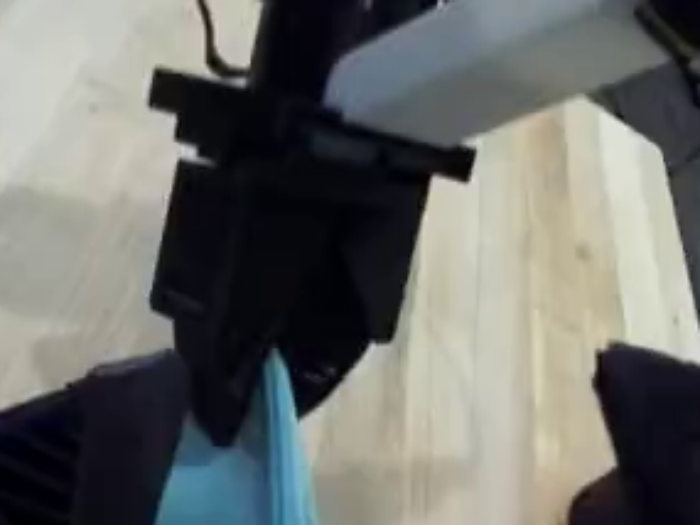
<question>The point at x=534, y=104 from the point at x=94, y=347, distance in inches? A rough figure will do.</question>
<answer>9</answer>
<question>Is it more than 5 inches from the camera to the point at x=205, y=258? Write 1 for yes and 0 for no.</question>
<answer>1</answer>
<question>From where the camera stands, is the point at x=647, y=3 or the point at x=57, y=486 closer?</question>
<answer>point at x=57, y=486</answer>
